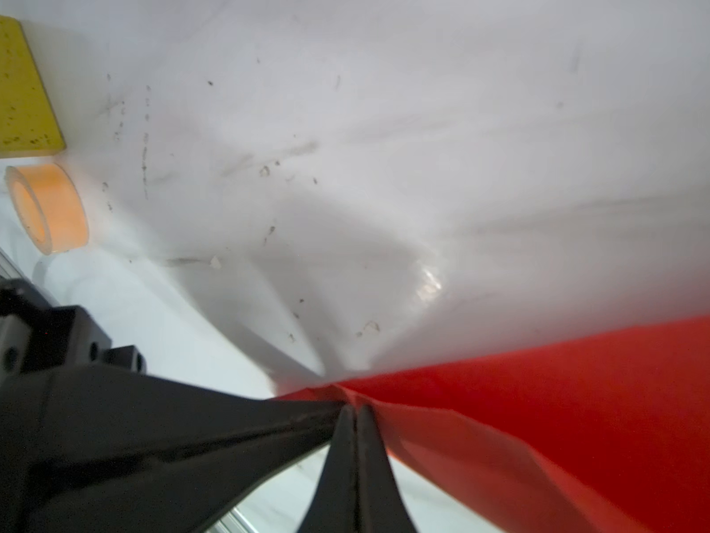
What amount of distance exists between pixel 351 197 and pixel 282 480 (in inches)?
5.97

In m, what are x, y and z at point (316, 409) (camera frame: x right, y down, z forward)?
(-0.013, 0.043, 0.100)

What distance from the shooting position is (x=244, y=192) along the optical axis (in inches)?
4.11

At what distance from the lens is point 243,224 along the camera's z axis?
11.1 centimetres

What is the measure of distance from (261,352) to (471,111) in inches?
4.63

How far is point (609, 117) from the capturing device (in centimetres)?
5.2

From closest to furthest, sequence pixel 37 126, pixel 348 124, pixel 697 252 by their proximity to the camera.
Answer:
pixel 697 252
pixel 348 124
pixel 37 126

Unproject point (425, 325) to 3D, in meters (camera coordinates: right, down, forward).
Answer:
(0.020, 0.015, 0.086)

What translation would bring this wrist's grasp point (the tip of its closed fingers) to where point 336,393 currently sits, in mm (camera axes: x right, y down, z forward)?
(-6, -3, 15)

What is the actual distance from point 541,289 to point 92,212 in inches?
8.96

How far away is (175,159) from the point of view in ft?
0.387

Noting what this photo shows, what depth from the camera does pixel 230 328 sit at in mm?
139

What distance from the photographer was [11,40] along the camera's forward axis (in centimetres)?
14.3

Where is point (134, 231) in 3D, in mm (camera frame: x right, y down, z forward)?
(-116, -18, 156)

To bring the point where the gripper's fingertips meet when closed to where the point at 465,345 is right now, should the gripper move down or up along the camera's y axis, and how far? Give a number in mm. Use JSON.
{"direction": "up", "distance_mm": 26}

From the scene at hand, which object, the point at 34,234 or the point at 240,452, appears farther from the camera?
the point at 34,234

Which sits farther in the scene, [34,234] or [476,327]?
[34,234]

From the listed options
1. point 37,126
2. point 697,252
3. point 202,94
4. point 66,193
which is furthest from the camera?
point 66,193

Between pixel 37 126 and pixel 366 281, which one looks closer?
pixel 366 281

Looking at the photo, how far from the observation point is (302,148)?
8.6 cm

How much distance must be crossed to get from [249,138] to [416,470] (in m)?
0.114

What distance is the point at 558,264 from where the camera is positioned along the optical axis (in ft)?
0.209

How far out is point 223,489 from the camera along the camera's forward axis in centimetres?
7.7

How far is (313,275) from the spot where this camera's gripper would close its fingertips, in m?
0.046

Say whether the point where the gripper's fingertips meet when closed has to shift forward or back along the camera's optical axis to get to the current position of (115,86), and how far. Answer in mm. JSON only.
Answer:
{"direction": "forward", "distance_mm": 27}

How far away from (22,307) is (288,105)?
0.094 metres

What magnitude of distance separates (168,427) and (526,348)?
0.300 feet
